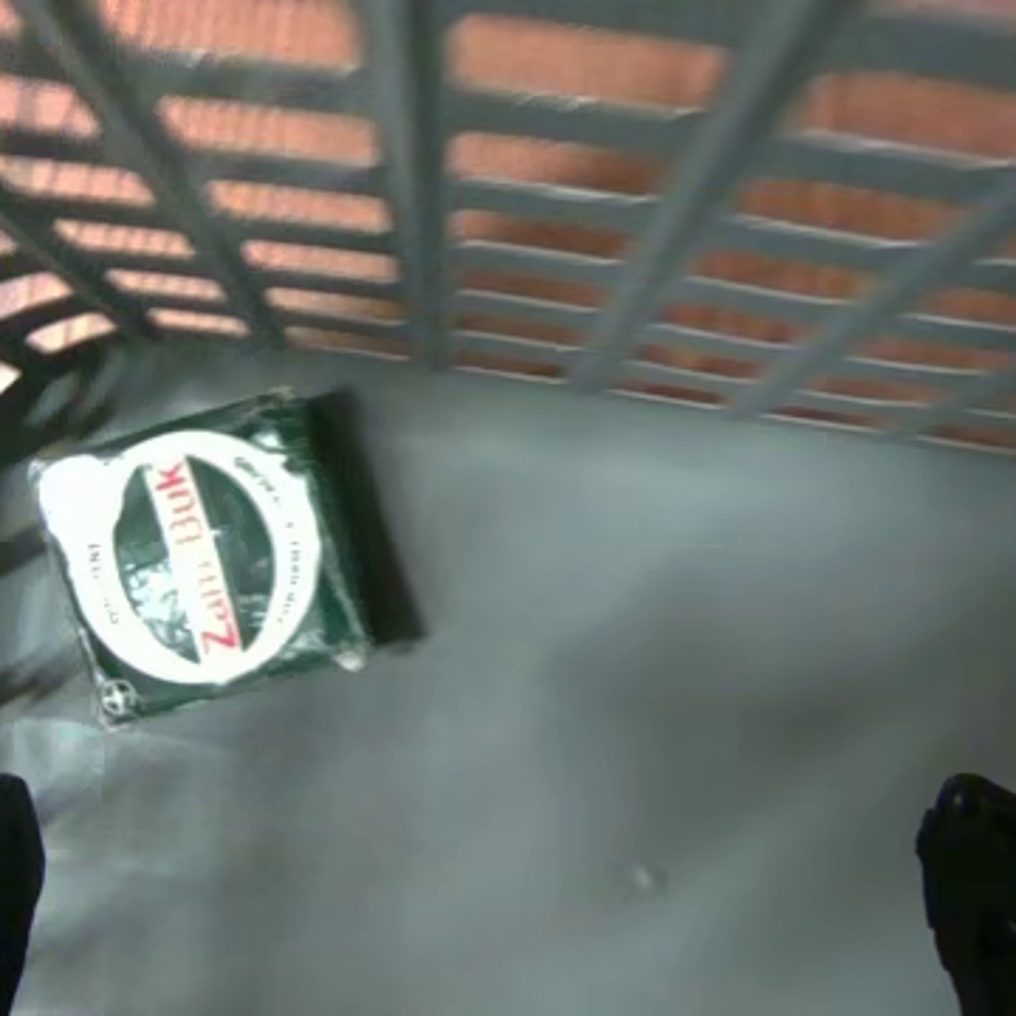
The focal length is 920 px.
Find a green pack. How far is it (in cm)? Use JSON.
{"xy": [187, 509], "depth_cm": 20.4}
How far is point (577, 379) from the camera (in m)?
0.20
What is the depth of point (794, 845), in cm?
21.9
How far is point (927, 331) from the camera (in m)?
0.14
